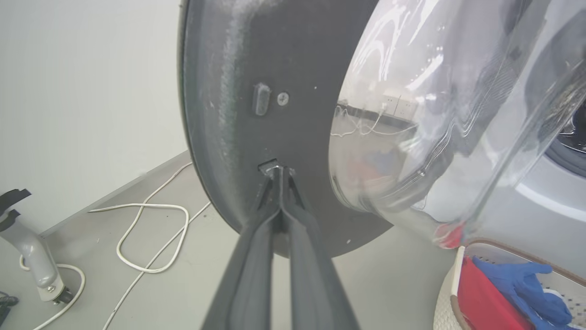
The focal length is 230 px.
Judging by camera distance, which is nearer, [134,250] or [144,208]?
[134,250]

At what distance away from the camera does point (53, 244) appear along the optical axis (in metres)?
0.67

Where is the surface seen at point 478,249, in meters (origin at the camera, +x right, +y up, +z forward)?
(0.393, -0.190, 0.450)

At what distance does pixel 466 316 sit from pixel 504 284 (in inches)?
3.87

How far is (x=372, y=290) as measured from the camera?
531 millimetres

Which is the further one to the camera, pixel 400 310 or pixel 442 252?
pixel 442 252

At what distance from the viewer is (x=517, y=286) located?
1.194 feet

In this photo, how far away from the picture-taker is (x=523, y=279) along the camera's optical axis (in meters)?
0.37

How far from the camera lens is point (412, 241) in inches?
24.47

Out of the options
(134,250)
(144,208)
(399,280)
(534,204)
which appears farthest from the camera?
(144,208)

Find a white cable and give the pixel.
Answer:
(151, 238)

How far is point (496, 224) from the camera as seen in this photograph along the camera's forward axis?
48.6cm

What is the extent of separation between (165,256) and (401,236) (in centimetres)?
67.5

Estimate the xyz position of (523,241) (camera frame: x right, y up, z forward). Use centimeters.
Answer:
(51.9, -18.4, 46.6)

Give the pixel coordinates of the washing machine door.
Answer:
[238,91]

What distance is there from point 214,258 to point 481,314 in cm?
60.5

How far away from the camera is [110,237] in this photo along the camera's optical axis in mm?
681

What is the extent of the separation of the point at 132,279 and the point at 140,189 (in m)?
0.37

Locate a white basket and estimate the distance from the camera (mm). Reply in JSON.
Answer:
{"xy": [457, 275], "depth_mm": 398}

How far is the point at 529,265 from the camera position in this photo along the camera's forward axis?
396mm
